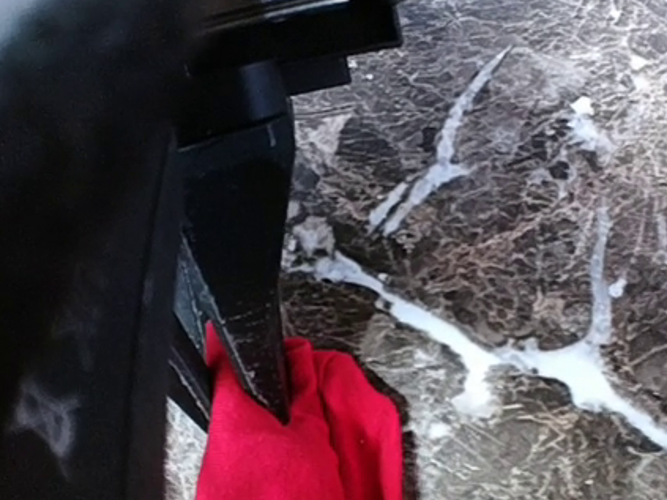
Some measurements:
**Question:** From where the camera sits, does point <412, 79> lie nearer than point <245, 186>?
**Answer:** No.

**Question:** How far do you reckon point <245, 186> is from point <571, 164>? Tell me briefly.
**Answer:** The Euclidean distance from point <245, 186> to point <571, 164> measures 7.0 cm.

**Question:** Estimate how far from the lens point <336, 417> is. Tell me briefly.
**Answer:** The camera's distance to point <336, 417> comes out to 11.2 cm.

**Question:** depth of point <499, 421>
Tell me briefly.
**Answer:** The depth of point <499, 421> is 11.0 cm.

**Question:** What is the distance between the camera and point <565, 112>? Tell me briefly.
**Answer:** The depth of point <565, 112> is 10.9 cm.

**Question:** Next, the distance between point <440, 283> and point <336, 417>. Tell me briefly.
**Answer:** The straight-line distance between point <440, 283> and point <336, 417> is 3.7 cm.

